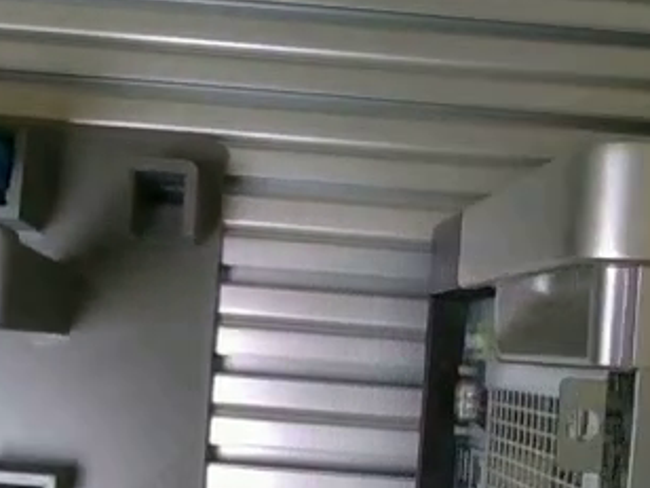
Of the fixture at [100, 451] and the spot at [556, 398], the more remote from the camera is the fixture at [100, 451].
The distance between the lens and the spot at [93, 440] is 348 mm.
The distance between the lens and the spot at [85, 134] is 366 mm.
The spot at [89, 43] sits 377 mm from the camera.
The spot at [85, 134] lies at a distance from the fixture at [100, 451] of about 140 mm.
